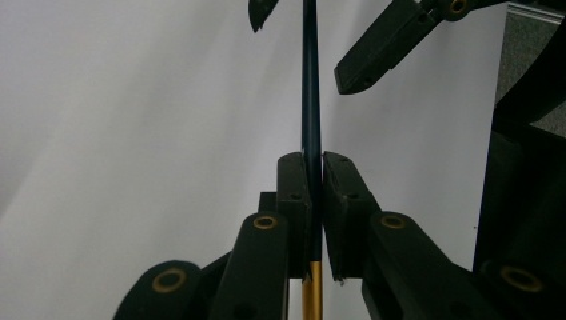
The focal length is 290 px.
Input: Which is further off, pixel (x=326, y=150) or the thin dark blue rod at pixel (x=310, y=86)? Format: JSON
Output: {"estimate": "pixel (x=326, y=150)"}
